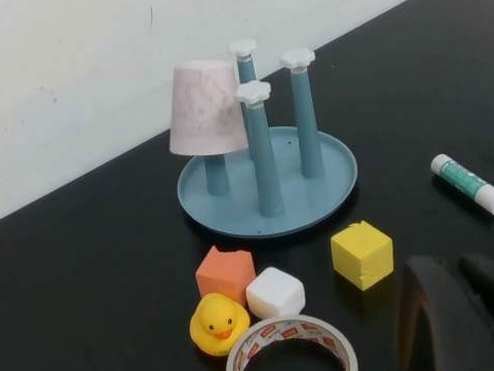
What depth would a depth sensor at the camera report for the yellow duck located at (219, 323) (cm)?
47.4
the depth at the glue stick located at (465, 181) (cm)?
59.0
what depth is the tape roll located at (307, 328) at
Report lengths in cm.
47.5
